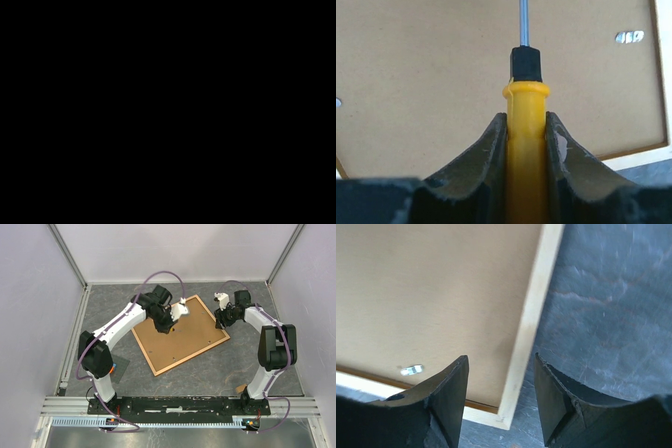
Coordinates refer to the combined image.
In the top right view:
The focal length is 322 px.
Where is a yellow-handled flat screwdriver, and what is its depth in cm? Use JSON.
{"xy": [526, 116], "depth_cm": 11.9}
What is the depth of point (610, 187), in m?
0.068
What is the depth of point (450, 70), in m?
0.276
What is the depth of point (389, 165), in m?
0.307
